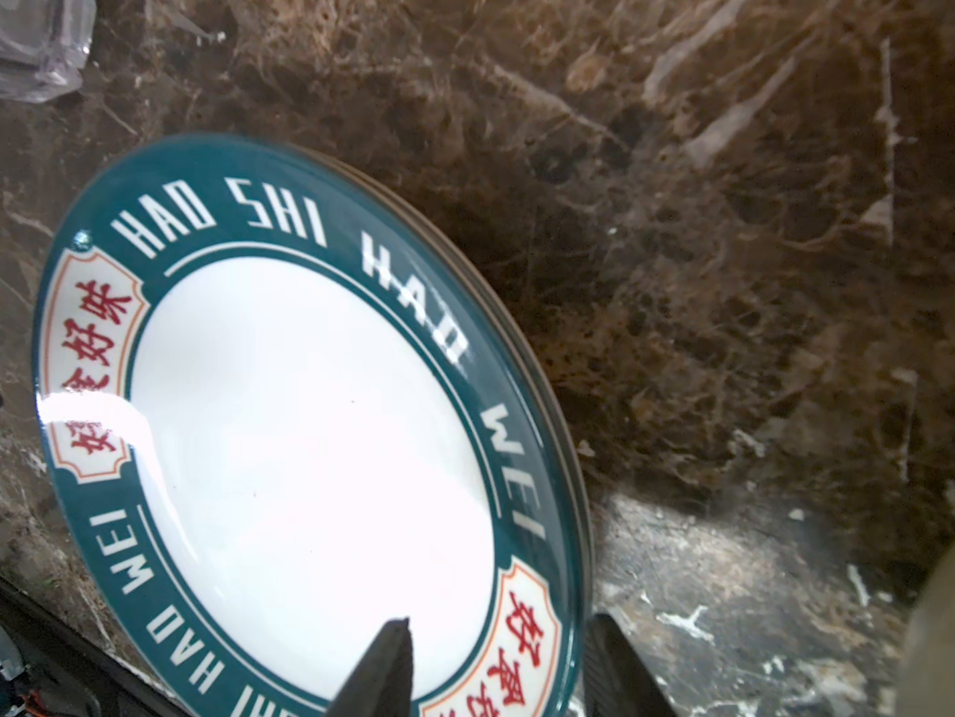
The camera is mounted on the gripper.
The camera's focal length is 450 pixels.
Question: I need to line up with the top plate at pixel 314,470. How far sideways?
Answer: 5.8 centimetres to the left, more or less.

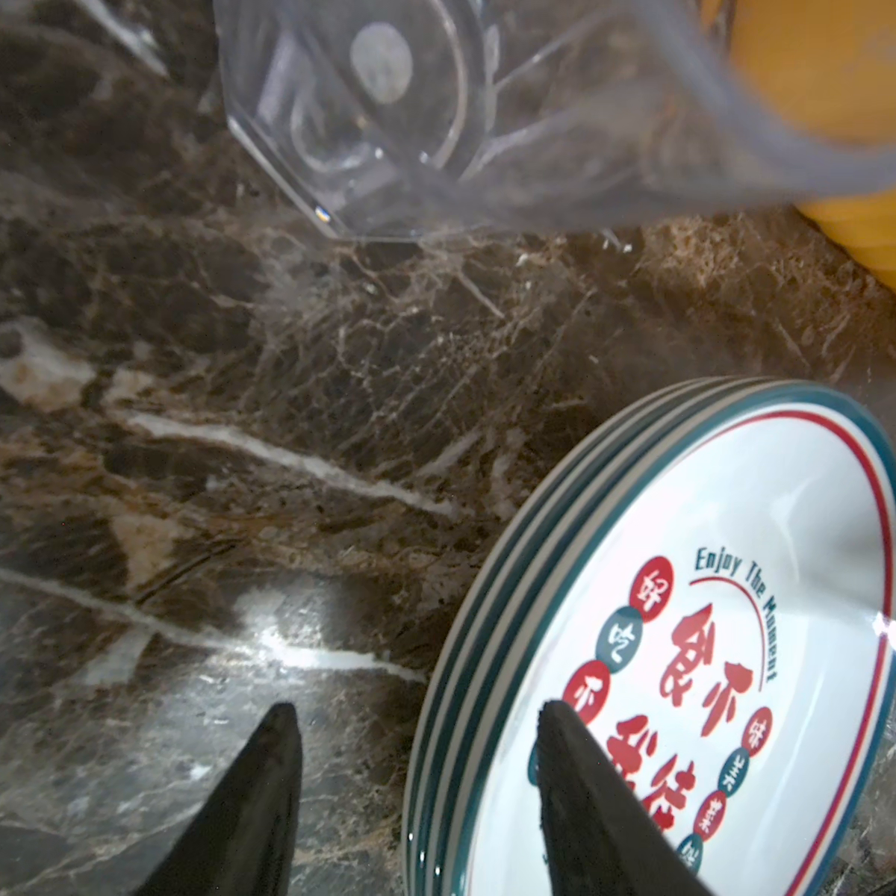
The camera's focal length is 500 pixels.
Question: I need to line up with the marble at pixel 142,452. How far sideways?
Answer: 5.3 centimetres to the left, more or less.

